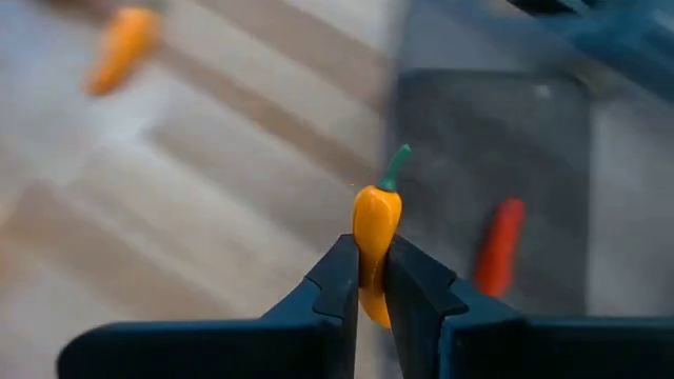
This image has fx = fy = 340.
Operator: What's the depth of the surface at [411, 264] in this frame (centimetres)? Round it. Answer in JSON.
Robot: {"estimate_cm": 8}
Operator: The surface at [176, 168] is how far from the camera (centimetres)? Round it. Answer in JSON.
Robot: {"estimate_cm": 20}
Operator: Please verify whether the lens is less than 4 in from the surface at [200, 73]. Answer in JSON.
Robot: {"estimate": false}
